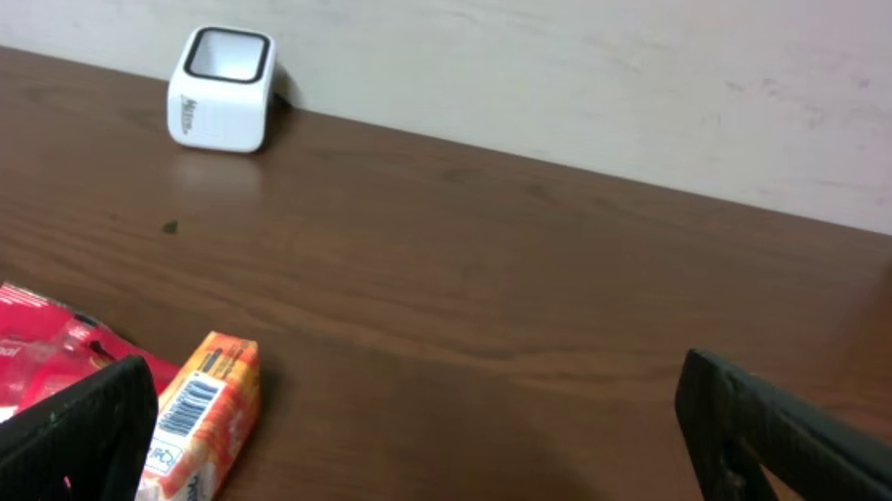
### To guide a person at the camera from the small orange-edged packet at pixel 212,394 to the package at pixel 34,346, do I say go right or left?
Left

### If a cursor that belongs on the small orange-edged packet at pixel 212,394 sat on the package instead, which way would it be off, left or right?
Left

